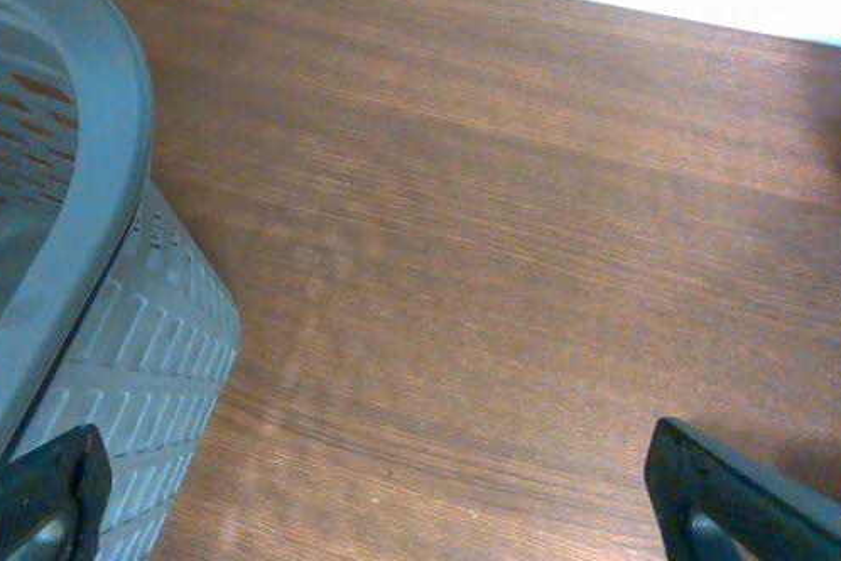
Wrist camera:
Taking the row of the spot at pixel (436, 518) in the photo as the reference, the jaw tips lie above it.
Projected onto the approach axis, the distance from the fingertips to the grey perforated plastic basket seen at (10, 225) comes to 308 mm.
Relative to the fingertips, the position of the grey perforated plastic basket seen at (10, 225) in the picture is higher.
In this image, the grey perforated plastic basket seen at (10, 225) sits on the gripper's left.
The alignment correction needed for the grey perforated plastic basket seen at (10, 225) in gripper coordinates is 281 mm left and 86 mm down.
